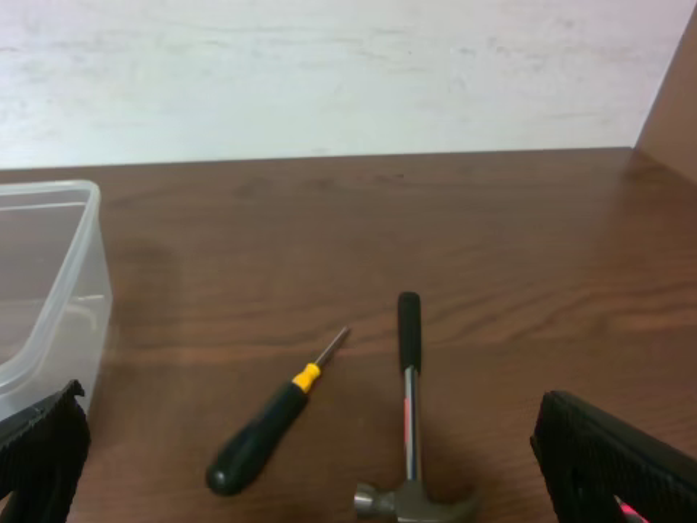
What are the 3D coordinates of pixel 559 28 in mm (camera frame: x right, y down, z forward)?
(251, -280, 584)

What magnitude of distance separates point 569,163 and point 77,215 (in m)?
0.59

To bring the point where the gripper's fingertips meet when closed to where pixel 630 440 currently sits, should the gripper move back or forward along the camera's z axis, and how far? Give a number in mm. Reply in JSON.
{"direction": "back", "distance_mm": 19}

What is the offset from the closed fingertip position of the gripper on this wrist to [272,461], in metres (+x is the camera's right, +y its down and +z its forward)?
(-0.035, 0.079, 0.170)

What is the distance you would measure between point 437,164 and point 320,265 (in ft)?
0.90

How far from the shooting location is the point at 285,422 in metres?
0.28

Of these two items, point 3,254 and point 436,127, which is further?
point 436,127

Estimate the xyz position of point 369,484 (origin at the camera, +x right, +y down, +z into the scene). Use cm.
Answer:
(1.1, 12.2, 25.9)

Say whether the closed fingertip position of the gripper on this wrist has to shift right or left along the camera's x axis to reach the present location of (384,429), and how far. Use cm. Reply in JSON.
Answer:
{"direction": "right", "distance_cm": 3.0}

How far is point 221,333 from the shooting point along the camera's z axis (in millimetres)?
346

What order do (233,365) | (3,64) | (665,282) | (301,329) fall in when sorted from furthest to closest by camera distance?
(3,64)
(665,282)
(301,329)
(233,365)

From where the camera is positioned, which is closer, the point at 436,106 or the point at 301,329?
the point at 301,329

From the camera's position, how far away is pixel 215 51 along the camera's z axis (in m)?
0.51

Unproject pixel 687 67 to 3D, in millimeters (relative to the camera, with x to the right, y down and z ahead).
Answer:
(417, -240, 616)

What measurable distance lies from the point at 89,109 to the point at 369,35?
0.34 m

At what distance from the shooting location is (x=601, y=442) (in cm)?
7.7

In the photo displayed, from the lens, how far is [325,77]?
55.8 centimetres

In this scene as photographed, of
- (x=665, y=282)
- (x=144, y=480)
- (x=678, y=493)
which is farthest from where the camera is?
(x=665, y=282)

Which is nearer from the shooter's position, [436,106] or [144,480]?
[144,480]

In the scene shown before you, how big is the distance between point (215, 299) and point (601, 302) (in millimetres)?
317

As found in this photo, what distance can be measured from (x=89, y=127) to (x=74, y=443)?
0.54m

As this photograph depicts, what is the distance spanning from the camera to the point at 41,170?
542 millimetres

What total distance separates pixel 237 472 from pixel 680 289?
398 mm

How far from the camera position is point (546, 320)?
383mm

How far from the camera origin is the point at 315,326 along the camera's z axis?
359 mm

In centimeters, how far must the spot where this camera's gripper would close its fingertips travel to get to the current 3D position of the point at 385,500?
18.4

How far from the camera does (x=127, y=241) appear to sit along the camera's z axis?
436 mm
